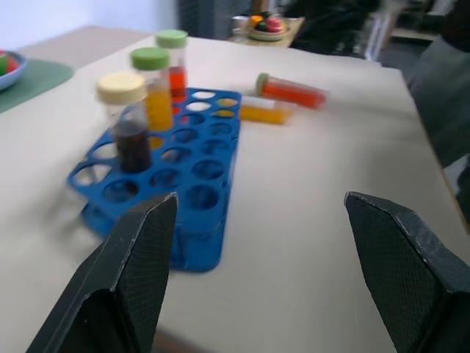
Along its longest axis, how long is the orange-red test tube near (272,87)?
Answer: 112 millimeters end to end.
I'd like to know the width of the orange-red test tube near (272,87).
Answer: About 30 millimeters across.
